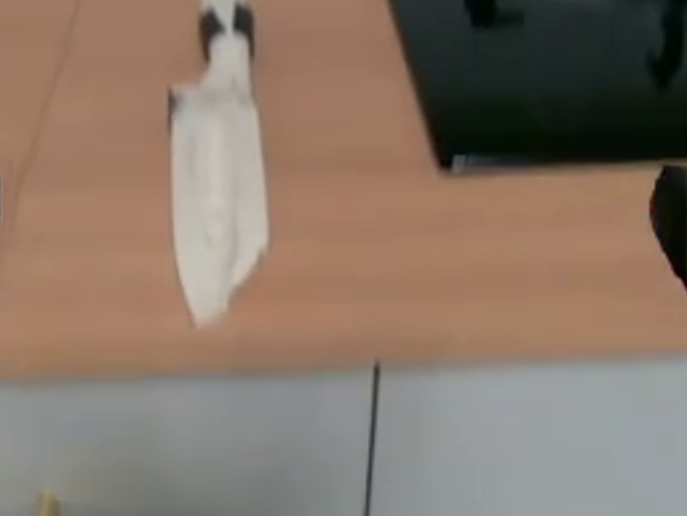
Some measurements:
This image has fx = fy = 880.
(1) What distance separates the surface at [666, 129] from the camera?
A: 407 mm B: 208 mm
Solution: A: 407 mm
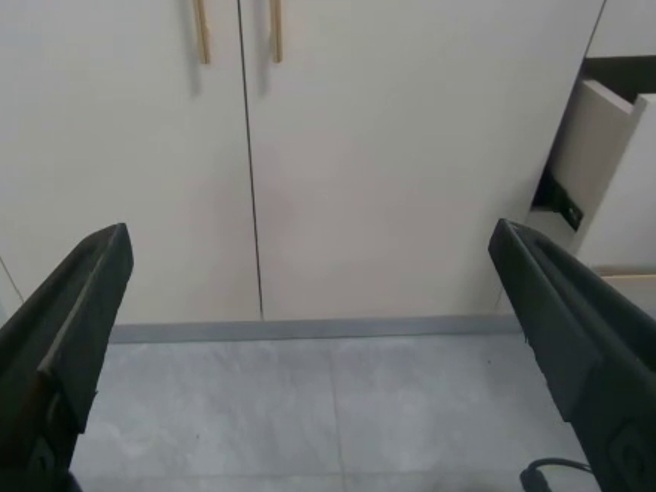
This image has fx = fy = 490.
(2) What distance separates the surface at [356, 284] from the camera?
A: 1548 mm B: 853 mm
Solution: B: 853 mm
